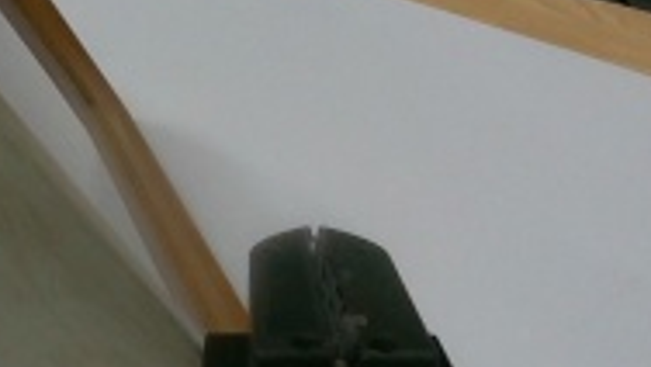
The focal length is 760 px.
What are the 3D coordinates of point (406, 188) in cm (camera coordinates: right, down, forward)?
(3.1, 0.3, 30.7)

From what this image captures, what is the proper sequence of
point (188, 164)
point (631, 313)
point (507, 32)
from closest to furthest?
point (631, 313) < point (188, 164) < point (507, 32)

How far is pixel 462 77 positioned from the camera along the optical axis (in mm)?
374

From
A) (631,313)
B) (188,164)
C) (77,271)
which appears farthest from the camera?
(188,164)

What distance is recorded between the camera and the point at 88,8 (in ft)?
1.513

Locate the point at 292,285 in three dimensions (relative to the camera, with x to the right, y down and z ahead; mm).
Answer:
(-4, 13, 93)

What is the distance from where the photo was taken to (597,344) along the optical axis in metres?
0.241

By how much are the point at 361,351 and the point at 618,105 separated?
0.303 meters

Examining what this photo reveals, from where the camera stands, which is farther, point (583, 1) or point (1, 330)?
point (583, 1)

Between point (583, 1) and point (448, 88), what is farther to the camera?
point (583, 1)

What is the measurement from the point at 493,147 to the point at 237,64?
14.1 cm

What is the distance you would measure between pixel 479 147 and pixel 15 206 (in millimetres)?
270

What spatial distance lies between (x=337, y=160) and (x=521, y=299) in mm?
102

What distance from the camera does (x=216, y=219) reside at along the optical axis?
295 millimetres

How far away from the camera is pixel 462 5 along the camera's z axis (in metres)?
0.476

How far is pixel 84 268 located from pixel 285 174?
0.769 ft

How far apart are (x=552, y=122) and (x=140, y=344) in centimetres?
28.0

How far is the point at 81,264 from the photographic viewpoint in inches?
3.25

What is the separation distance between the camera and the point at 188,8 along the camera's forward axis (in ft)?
1.487

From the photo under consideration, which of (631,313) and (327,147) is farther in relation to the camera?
(327,147)

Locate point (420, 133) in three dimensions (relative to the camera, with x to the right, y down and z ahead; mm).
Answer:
(40, -21, 338)

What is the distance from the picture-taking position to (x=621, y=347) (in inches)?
9.45

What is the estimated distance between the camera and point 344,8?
44.2cm
